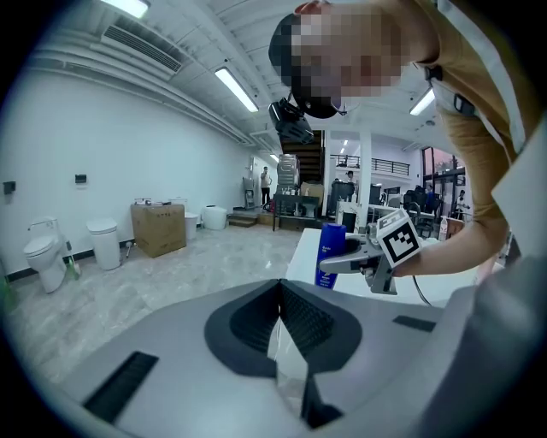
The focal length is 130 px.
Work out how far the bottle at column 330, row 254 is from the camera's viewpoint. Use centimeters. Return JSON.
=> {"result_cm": 26.3}
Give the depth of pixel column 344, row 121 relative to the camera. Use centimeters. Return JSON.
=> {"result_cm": 243.5}
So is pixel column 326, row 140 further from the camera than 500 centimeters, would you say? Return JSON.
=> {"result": false}
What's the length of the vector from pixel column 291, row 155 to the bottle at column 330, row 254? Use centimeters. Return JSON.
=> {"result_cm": 342.9}
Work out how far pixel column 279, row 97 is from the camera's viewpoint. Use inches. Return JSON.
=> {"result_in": 79.9}
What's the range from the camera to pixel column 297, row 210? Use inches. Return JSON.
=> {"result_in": 116.3}
